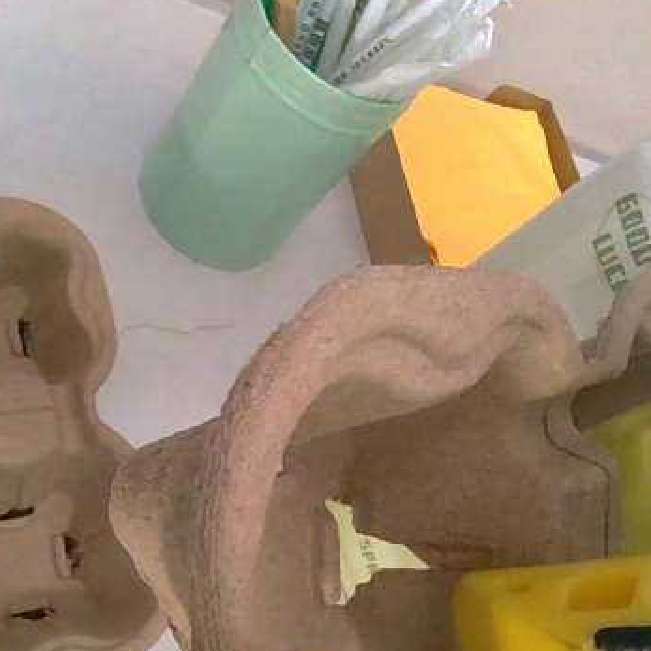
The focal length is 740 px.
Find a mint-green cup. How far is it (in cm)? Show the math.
Location: (263, 137)
Opposite edges: (188, 88), (319, 200)
Span in the image = sqrt((319 - 188)^2 + (200 - 88)^2) = 172 px
Actual span ≈ 9.6 cm
Depth = focal length * actual span / span in the image = 740 * 9.6 / 172 = 41.3 cm
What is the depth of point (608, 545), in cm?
13.9
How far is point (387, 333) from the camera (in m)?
0.09
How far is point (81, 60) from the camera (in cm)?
48.9
